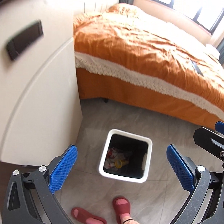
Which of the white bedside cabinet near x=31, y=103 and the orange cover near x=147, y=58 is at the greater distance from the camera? The orange cover
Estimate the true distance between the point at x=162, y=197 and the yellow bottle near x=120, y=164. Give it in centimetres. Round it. 46 centimetres
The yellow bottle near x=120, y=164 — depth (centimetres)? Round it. 63 centimetres
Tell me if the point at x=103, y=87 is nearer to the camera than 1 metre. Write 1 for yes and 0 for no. 1
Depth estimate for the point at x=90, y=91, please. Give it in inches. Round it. 27 inches
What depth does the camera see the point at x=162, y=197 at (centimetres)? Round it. 58 centimetres
